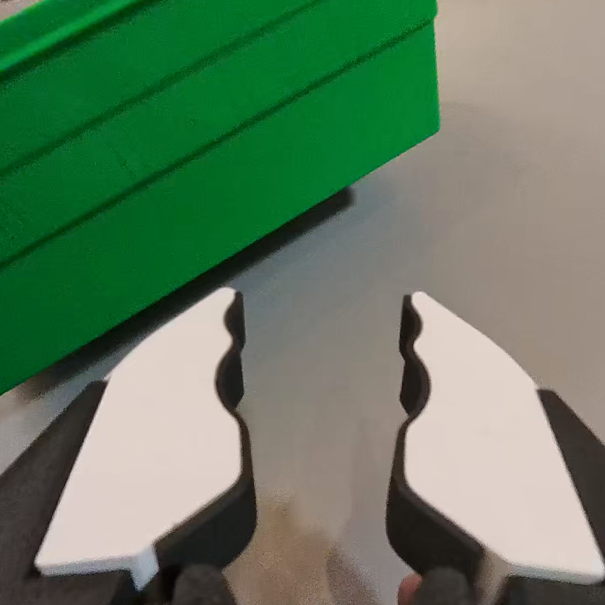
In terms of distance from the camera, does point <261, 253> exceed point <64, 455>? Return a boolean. True
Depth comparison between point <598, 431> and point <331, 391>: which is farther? Point <331, 391>
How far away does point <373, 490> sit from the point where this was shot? Roughly 19 cm
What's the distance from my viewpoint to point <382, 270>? Roughly 25 cm
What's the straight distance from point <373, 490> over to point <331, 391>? Roughly 5 cm
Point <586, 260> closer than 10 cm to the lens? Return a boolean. False
